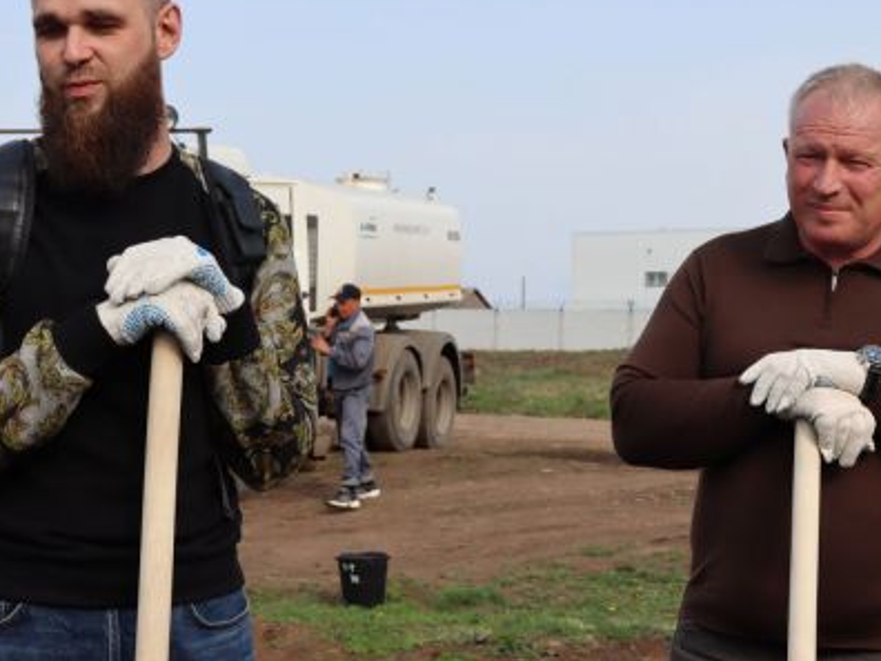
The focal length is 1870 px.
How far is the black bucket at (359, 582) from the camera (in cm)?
1011.7
